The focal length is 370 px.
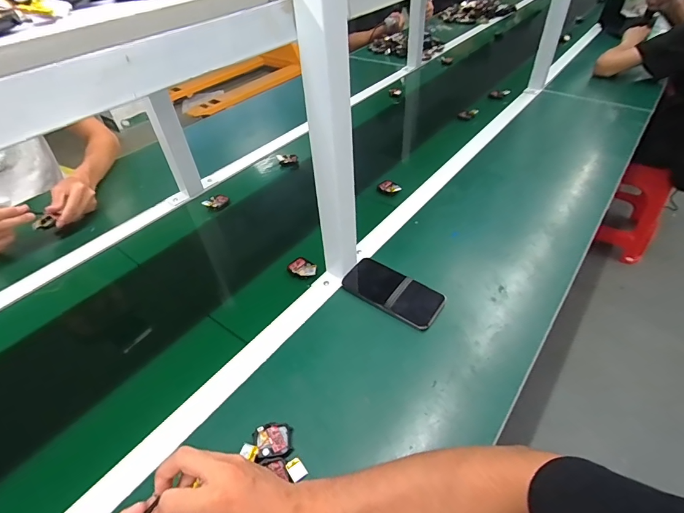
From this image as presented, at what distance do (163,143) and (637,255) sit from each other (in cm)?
149.4

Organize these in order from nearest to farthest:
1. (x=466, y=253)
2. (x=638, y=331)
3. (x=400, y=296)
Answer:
(x=400, y=296) < (x=466, y=253) < (x=638, y=331)

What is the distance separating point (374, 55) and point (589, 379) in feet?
4.52

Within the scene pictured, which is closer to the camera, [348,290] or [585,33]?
[348,290]

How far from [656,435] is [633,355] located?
0.835 feet

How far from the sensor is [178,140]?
740 mm

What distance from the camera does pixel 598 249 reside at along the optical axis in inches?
53.11

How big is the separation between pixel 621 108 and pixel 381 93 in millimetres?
627

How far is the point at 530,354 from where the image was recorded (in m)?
0.52

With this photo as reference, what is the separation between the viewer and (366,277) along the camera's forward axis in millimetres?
618

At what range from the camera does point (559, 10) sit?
0.90m

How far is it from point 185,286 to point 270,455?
68.8 cm

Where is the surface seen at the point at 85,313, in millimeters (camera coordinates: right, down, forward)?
(-714, 159, 1037)

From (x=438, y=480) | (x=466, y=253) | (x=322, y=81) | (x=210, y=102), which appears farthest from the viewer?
(x=210, y=102)

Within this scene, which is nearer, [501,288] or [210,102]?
[501,288]

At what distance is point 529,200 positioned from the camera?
0.71 metres

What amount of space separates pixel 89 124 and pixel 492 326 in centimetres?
101.0

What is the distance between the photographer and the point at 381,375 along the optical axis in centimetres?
50.1

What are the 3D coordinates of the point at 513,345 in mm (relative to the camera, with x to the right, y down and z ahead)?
(241, 125, 526)

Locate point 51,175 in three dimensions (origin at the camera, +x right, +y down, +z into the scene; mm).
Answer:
(-735, -205, 946)

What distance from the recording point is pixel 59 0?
282 mm

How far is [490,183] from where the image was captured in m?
0.76

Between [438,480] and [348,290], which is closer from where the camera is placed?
[438,480]
